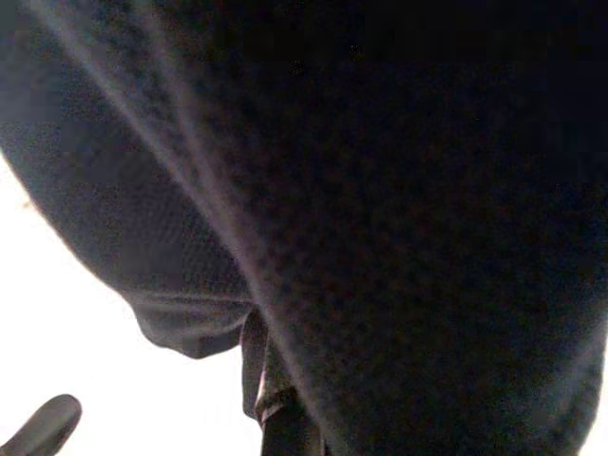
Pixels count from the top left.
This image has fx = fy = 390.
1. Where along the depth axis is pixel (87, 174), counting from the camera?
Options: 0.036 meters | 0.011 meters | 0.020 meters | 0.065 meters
0.065 meters
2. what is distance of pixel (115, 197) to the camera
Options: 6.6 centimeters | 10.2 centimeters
6.6 centimeters
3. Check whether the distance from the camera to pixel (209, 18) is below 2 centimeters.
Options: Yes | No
No
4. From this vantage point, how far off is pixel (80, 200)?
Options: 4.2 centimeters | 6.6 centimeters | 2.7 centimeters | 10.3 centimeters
6.6 centimeters
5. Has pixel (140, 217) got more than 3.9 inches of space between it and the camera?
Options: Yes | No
No
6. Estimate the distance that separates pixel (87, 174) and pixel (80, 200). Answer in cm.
0.5 centimeters.
